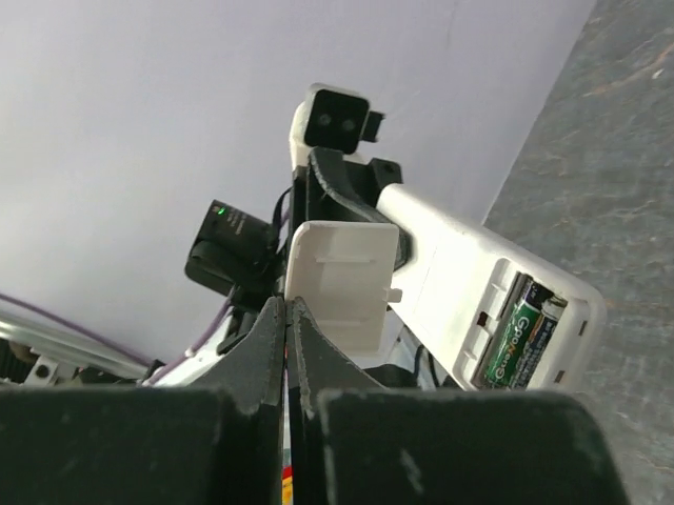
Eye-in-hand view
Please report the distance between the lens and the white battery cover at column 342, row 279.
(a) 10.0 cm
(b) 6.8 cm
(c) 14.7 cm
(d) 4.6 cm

c

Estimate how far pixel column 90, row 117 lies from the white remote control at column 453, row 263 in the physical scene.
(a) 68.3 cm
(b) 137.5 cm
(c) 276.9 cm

a

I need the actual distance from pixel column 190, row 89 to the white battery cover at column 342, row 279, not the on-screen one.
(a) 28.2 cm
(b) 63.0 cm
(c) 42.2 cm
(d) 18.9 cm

b

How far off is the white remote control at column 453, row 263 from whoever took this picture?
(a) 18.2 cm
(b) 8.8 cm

a

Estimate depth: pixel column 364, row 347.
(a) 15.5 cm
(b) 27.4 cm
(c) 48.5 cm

a

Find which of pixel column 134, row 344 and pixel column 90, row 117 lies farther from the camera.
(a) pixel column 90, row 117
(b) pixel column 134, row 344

b

